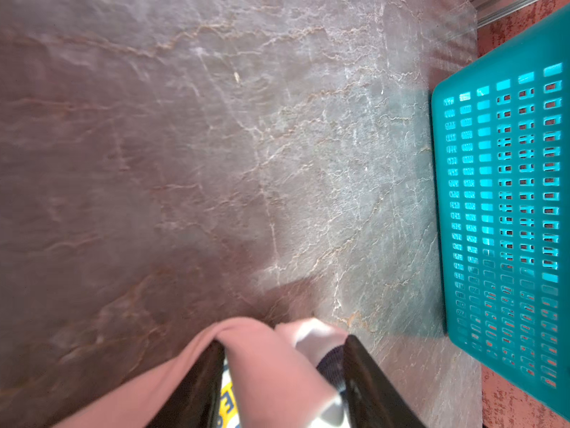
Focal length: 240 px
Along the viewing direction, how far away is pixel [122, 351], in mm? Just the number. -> 83
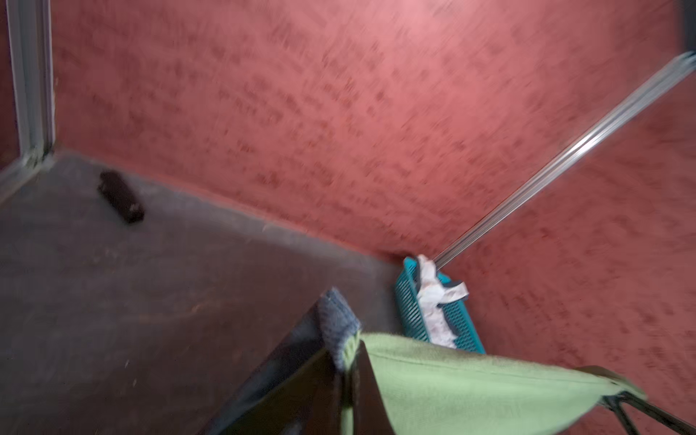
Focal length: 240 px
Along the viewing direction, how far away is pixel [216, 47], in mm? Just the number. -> 457
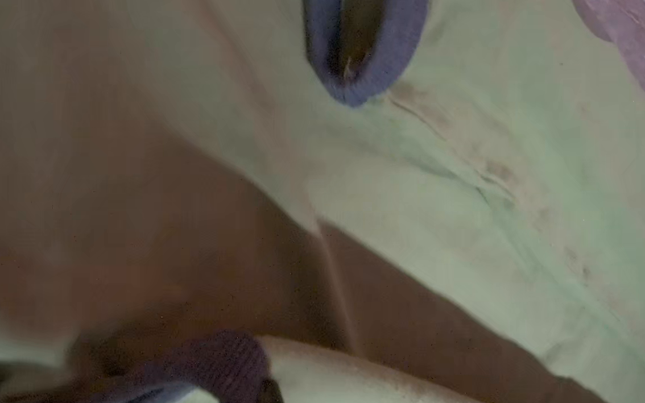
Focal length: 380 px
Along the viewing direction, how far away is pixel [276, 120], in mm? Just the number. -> 118
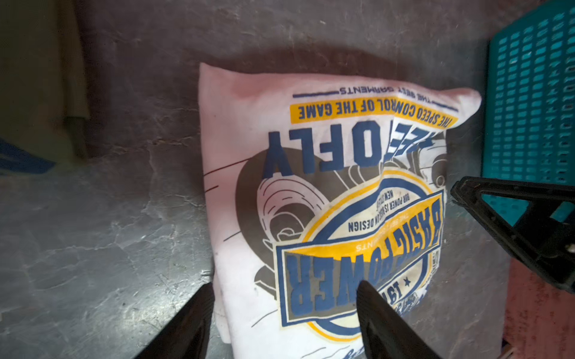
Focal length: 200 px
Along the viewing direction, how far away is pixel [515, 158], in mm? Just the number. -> 295
